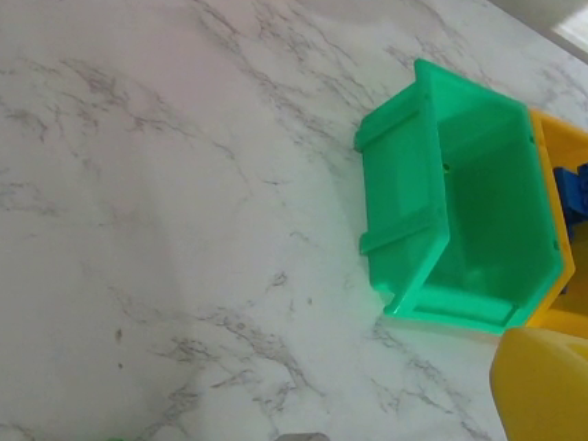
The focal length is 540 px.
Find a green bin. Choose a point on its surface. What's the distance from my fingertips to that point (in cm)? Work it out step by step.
Where the fingertips would meet: at (223, 353), depth: about 9.5 cm
Green bin: at (459, 242), depth: about 44.9 cm
Forward = object depth - fingertip depth = 44.9 - 9.5 = 35.4 cm
Right of the fingertips: about 20.2 cm
Down from the fingertips: about 1.8 cm
Straight-line distance = sqrt(forward^2 + right^2 + down^2) = sqrt(35.4^2 + 20.2^2 + 1.8^2) = 40.8 cm
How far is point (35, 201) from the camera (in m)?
0.31
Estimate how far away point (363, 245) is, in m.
0.40
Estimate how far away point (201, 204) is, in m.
0.36
